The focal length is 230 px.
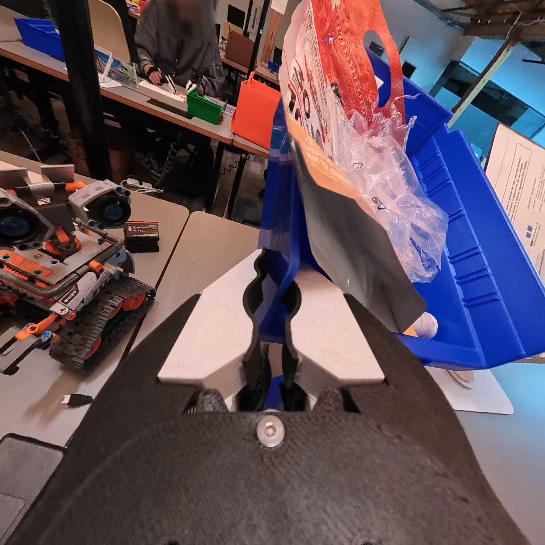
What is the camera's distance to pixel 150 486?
0.042 m

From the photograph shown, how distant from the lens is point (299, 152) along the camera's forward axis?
0.097 meters

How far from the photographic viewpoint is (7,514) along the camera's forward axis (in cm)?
18.1

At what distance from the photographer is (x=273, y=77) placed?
329.3 cm

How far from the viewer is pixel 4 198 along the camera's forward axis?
0.161 metres

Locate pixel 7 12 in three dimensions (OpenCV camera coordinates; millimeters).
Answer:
(-1711, -1680, 1475)

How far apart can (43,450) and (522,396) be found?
2.826ft

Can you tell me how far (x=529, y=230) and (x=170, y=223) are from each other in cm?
61.7

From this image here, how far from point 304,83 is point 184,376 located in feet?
0.492

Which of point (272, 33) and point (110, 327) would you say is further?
point (272, 33)

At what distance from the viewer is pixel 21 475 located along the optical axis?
19.6cm

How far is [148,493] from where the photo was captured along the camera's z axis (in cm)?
4.1

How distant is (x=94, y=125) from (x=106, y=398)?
679 millimetres

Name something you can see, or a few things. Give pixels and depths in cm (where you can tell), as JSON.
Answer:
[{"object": "seated person", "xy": [180, 50]}, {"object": "black pack", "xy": [141, 236], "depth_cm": 39.5}, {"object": "orange bag", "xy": [255, 115], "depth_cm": 138.1}, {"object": "blue plastic bin", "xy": [471, 241], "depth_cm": 21.9}, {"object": "torn toy bag", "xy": [348, 127], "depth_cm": 17.7}, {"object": "printed sheet", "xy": [519, 191], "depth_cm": 33.1}]

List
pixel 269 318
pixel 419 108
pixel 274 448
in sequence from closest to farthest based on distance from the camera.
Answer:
pixel 274 448 < pixel 269 318 < pixel 419 108

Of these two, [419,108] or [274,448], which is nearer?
[274,448]

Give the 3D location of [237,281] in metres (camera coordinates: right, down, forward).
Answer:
(-0.015, 0.004, 0.101)

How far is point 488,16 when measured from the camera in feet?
16.347
